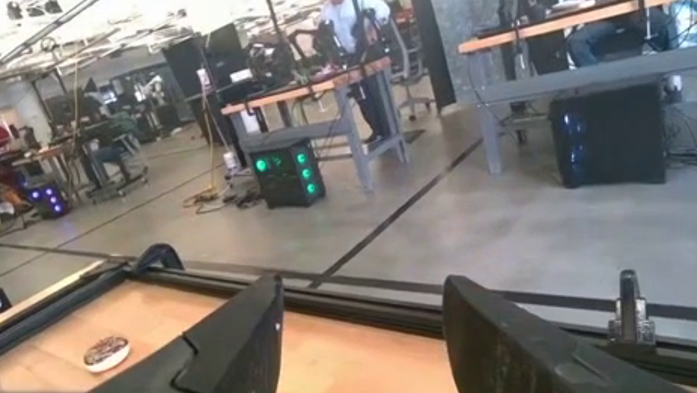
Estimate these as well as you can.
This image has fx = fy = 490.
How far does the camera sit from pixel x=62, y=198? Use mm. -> 4995mm
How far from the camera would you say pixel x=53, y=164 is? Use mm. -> 4947mm
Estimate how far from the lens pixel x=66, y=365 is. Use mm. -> 545mm
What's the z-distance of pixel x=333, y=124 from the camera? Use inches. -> 148.9in
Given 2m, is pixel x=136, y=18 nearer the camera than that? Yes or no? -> no
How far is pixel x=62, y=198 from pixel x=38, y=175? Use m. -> 0.332m
